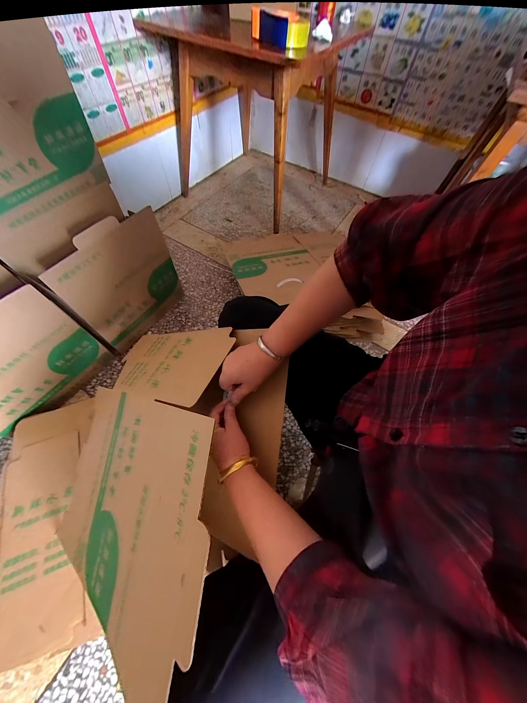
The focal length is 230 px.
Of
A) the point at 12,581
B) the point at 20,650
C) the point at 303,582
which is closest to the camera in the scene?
the point at 303,582

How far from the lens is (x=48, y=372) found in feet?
2.401

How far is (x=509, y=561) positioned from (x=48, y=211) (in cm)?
109.7

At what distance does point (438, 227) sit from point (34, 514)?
1.010m

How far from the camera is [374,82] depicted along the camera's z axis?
114.0 centimetres

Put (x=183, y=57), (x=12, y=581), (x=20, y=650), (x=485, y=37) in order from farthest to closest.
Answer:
(x=183, y=57) > (x=485, y=37) > (x=12, y=581) > (x=20, y=650)

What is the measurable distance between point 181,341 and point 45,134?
0.641 metres

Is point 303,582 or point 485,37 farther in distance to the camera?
point 485,37

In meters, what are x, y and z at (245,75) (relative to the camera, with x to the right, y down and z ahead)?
(-0.086, -1.291, 1.085)

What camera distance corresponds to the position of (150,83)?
3.855ft

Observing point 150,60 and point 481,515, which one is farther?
point 150,60

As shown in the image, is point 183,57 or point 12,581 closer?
point 12,581

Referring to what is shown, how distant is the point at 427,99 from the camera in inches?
40.60

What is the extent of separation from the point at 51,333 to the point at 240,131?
2.372m

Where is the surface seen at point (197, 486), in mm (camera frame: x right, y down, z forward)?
(-84, 170, 292)

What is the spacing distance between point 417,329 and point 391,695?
0.921 ft

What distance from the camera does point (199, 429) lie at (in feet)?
1.035

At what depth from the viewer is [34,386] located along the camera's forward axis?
71.5cm

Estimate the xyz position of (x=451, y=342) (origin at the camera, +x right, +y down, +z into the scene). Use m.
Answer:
(0.179, -0.009, 0.220)

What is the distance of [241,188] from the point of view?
167.7 cm

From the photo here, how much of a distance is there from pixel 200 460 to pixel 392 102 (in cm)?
173.4

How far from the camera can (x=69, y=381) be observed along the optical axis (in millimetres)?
805

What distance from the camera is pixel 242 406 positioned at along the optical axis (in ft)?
1.356
